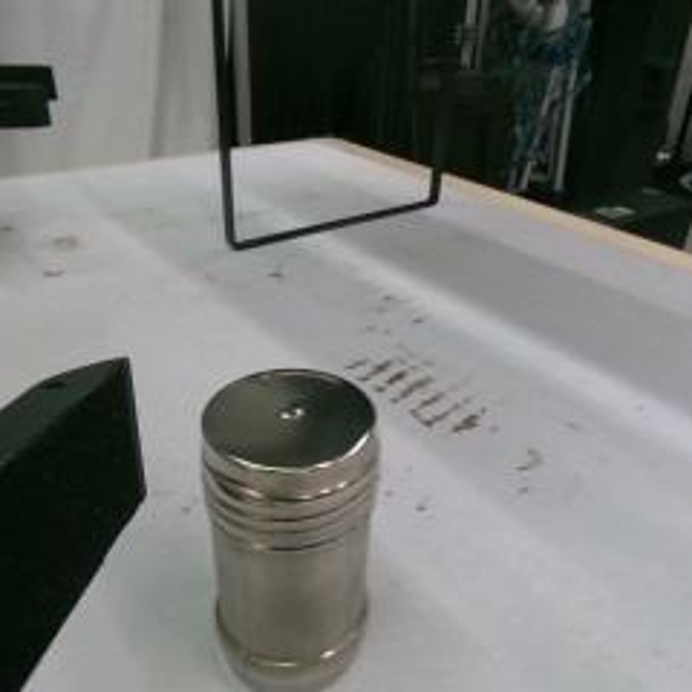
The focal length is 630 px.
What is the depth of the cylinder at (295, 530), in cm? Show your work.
Real span: about 3.7 cm
Opposite edges: (211, 530), (367, 530)
Apparent span = 367 - 211 = 156 px
Distance from the camera = focal length * real span / apparent span = 630 * 3.7 / 156 = 14.9 cm
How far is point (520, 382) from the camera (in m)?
0.306
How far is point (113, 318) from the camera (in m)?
0.339
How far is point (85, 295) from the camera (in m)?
0.361
